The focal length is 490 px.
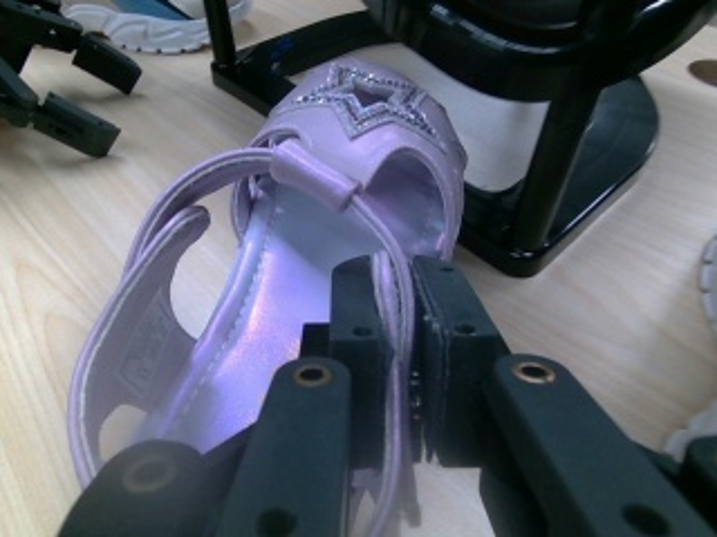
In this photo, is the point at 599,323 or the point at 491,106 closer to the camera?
the point at 599,323

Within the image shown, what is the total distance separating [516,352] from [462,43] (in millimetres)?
119

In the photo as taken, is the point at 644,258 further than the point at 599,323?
Yes

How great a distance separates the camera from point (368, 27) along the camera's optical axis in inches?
15.10

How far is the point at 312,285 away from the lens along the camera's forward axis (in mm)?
140

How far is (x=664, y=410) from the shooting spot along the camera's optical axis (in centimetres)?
18.3

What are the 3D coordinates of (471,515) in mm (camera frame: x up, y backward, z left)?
(-80, -157, -36)

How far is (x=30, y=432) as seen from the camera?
0.175 m

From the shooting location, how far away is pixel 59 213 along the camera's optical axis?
0.255 m

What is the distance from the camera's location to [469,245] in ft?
0.770

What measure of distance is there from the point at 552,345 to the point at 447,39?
0.413 ft

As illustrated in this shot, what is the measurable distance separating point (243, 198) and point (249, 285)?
1.22 inches

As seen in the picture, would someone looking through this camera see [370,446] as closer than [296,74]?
Yes

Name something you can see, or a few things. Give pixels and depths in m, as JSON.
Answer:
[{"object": "sandal", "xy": [209, 370], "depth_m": 0.126}]

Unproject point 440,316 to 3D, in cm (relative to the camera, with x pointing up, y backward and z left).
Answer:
(-0.8, -8.4, -1.4)

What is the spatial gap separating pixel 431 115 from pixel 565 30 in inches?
1.96

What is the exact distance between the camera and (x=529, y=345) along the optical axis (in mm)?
202

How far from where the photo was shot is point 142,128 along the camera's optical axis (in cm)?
31.1
